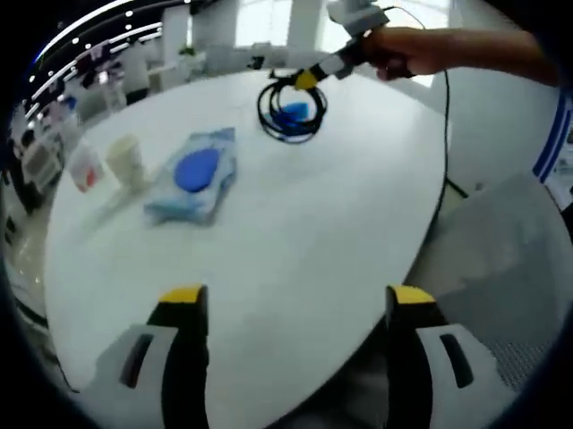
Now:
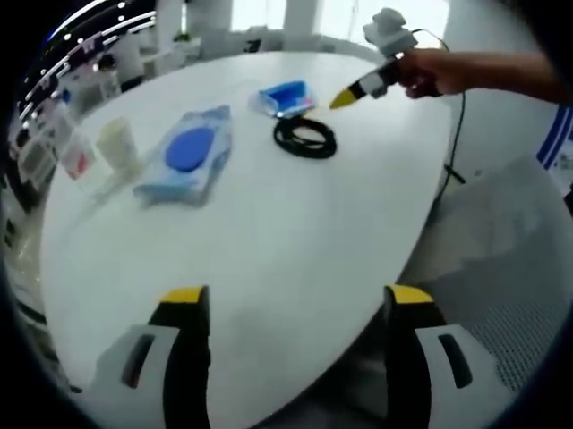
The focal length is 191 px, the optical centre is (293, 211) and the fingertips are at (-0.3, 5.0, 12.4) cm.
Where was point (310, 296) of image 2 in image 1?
[313, 308]
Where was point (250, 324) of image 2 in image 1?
[254, 334]
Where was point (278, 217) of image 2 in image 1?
[283, 238]
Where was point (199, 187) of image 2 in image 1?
[206, 209]
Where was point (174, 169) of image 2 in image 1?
[181, 189]
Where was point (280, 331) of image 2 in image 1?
[284, 340]
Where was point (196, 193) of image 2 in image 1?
[203, 215]
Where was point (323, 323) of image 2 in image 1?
[326, 333]
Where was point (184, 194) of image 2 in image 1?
[191, 215]
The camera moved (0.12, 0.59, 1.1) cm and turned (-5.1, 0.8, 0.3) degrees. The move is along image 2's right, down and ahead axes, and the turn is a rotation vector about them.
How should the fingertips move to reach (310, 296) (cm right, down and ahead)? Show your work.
In image 1: (313, 308)
Lens distortion: small
With the camera's turn undone = (313, 308) rotated by (5.1, -0.8, -0.3) degrees = (310, 287)
Disparity in y = 287 - 296 = -9 px, too small to triangulate
Estimated depth ≈ 16.3 cm
Right of the camera ≈ 1.5 cm
Down from the camera ≈ 7.9 cm
From the fingertips = (right, down, depth) - fingertips = (1.5, 7.9, 16.3) - (-0.3, 5.0, 12.4) = (1.8, 2.9, 3.9) cm
Between the fingers? no
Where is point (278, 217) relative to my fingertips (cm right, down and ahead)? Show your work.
In image 1: (283, 238)
Lens distortion: small
With the camera's turn undone = (283, 238) rotated by (5.1, -0.8, -0.3) degrees = (281, 221)
Disparity in y = 221 - 217 = 4 px, too small to triangulate
Estimated depth ≈ 21.0 cm
Right of the camera = (x - centre x) · depth / focal length = (278 - 293) · 21.0 / 191 = -1.6 cm
Down from the camera = (y - centre y) · depth / focal length = (217 - 211) · 21.0 / 191 = 0.7 cm
From the fingertips = (right, down, depth) - fingertips = (-1.6, 0.7, 21.0) - (-0.3, 5.0, 12.4) = (-1.3, -4.3, 8.6) cm
Between the fingers? no
